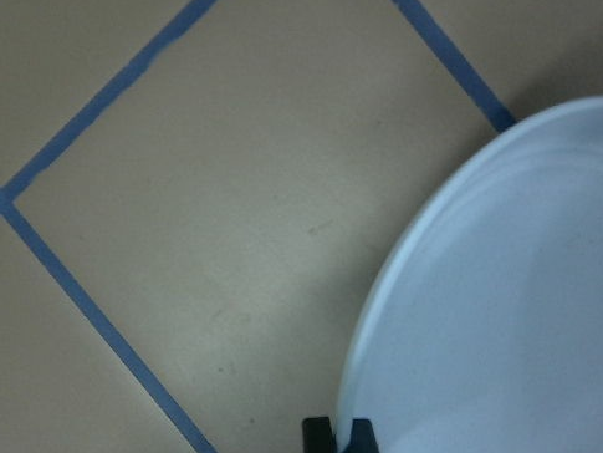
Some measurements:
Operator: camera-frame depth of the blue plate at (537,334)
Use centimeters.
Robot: 20.8
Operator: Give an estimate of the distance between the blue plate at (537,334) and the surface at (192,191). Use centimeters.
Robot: 19.3
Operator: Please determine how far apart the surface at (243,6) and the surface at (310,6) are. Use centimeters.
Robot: 3.6
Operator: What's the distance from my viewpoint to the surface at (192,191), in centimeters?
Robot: 32.0
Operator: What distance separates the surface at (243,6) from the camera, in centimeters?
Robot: 30.6
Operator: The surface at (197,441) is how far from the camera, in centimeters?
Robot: 33.0
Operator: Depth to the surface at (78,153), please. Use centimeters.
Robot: 33.2
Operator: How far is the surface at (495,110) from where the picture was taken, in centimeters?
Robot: 29.5
